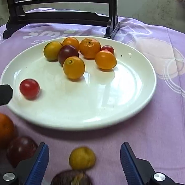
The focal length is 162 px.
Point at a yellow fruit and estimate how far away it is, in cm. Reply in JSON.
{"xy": [82, 158], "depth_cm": 15.8}
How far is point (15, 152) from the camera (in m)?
0.150
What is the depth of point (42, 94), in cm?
24.7
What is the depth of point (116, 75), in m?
0.279
